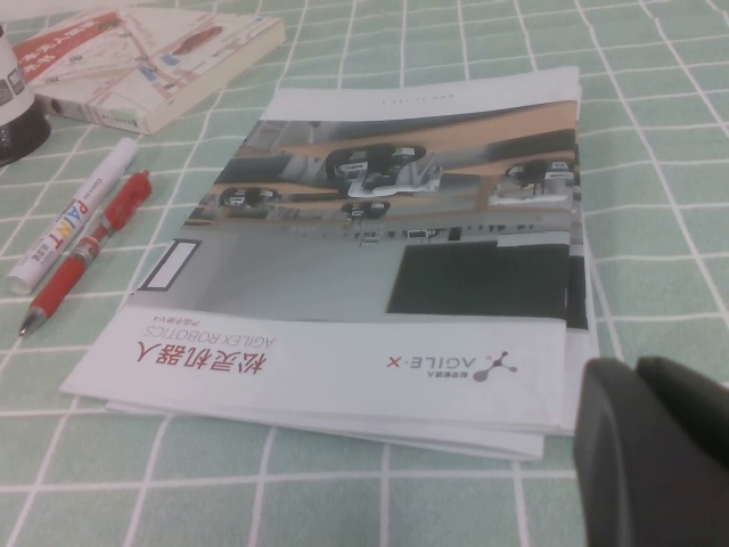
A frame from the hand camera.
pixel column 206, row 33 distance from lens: 0.592 m
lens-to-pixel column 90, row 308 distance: 0.358 m
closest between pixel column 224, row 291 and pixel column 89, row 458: pixel column 89, row 458
